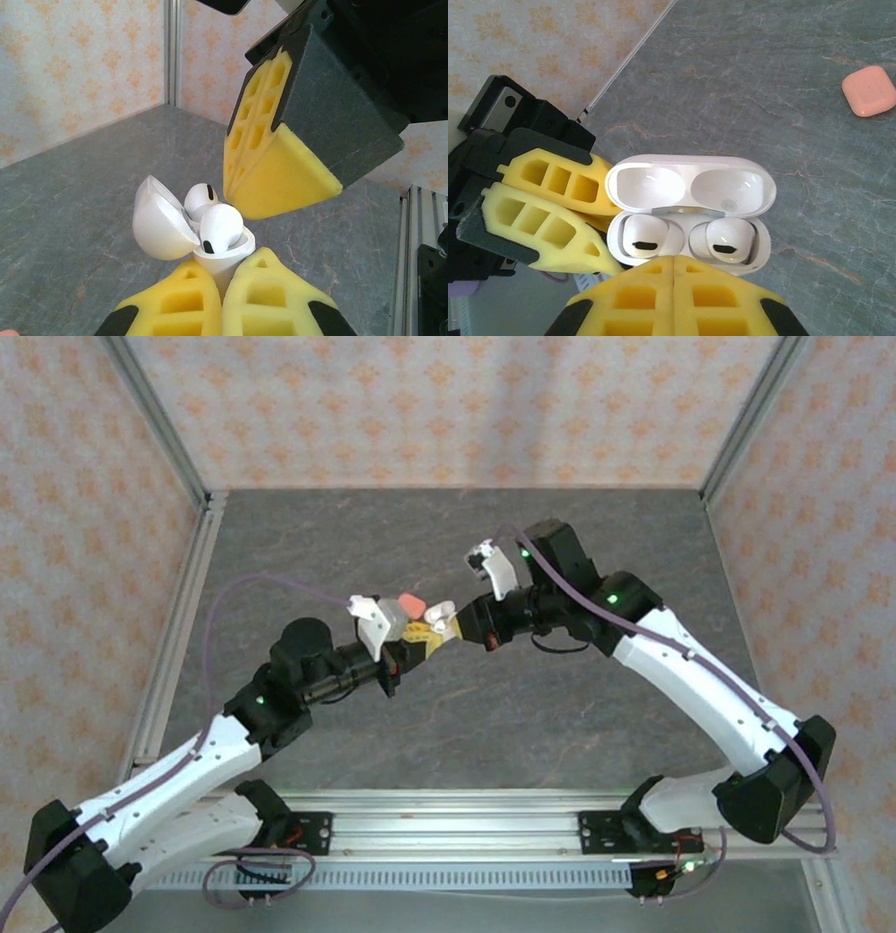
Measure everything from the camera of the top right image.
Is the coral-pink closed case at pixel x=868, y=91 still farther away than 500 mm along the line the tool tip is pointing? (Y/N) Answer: N
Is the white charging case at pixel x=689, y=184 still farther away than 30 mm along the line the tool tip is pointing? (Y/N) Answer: N
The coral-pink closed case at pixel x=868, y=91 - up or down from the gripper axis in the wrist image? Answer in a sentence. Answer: In the wrist camera frame, the gripper points at the coral-pink closed case at pixel x=868, y=91 by going up.
